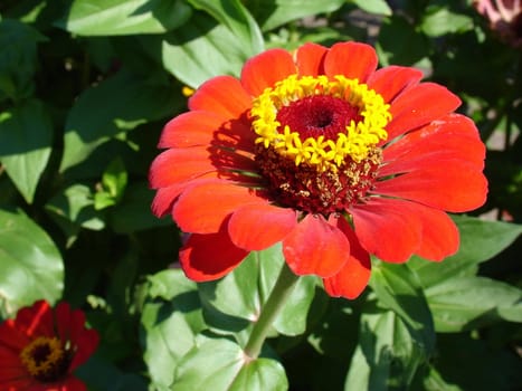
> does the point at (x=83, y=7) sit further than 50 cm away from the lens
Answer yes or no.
No
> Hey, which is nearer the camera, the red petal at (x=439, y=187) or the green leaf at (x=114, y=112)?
The red petal is nearer the lens.
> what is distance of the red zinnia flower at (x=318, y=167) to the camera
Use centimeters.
Looks like 21.4 cm.
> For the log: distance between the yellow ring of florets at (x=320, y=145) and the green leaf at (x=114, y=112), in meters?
About 0.113 m.
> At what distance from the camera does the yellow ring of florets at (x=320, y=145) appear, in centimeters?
The depth is 21.2 cm.
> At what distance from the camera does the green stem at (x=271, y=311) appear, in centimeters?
Close to 23.0 cm.
